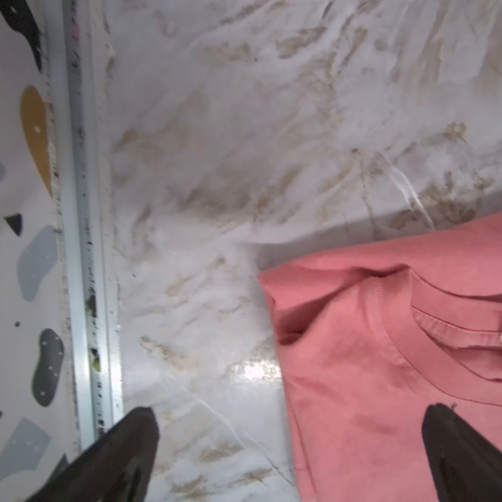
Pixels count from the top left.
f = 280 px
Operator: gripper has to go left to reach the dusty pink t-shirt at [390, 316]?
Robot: No
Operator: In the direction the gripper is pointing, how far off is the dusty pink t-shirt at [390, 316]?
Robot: Around 69 millimeters
